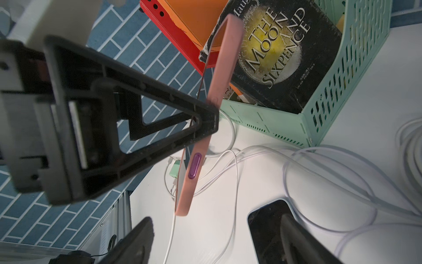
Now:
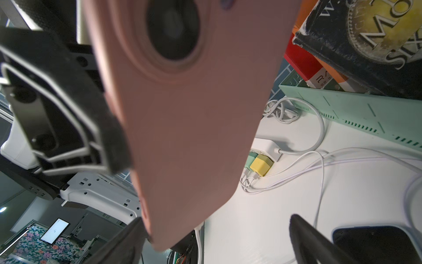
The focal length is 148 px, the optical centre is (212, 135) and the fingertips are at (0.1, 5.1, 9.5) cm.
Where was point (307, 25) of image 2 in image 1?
[208, 47]
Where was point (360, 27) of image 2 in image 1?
[245, 55]
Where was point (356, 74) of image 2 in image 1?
[247, 90]
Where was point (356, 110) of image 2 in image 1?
[251, 116]
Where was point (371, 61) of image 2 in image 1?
[254, 81]
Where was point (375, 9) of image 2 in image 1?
[252, 44]
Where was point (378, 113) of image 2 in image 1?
[264, 118]
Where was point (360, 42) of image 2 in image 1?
[246, 66]
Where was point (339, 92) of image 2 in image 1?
[239, 103]
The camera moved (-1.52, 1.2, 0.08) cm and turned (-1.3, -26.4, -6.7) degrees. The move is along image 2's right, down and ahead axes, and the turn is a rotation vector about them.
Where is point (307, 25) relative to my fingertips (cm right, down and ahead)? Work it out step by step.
In image 1: (208, 47)
Lens distortion: small
Without the rotation = (208, 47) rotated by (1.3, 26.4, 6.7) degrees = (294, 36)
Disparity in x = 294 − 307 = -13 px
Pixels from centre = 294 − 212 = 82 px
Depth = (focal length × move right − pixels from centre × move ahead) ÷ disparity = (148 × (-1.52) − 82 × 0.08) ÷ (-13) = (-224.96 − 6.56) ÷ (-13) = -231.52 ÷ (-13) = 17.8 cm
Right of the camera ≈ 11.5 cm
Down from the camera ≈ -12.4 cm
From the fingertips = (right, down, depth) − fingertips = (11.5, -12.4, 17.8) − (0.1, 5.1, 9.5) = (11.4, -17.5, 8.3) cm
Between the fingers? no
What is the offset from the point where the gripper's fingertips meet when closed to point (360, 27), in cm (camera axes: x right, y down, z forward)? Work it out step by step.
In image 1: (245, 55)
Lens distortion: small, but non-square pixels can throw off triangulation
Depth ≈ 16.6 cm
Right of the camera ≈ 16.6 cm
Down from the camera ≈ -11.4 cm
From the fingertips = (right, down, depth) − fingertips = (16.6, -11.4, 16.6) − (0.1, 5.1, 9.5) = (16.5, -16.5, 7.1) cm
Between the fingers? no
